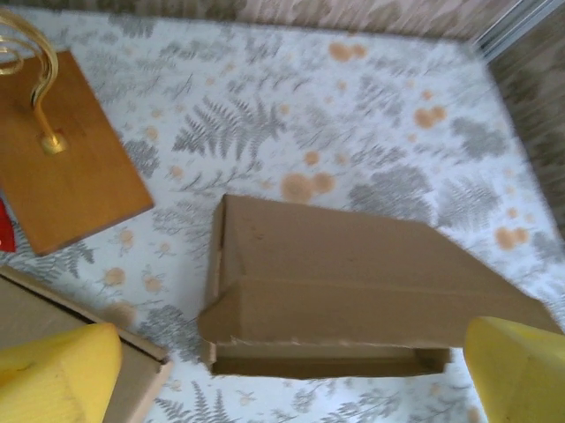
Prompt: how much do we shift the wrist sideways to center the fingers on the wooden board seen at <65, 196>
In cm, please. No need to be exact.
Response: 23 cm left

Prompt: How much reach is still needed along the approach axis to get level with the cardboard box seen at <320, 293>, in cm? No need to be exact.
Response: 11 cm

Prompt: If I wanted my jaws lined up with the cardboard box seen at <320, 293>, how far would I slide sideways, in cm? No need to be exact.
Response: 2 cm right

Prompt: Need depth of the wooden board from the camera. In cm, please. No need to be exact.
Response: 35 cm

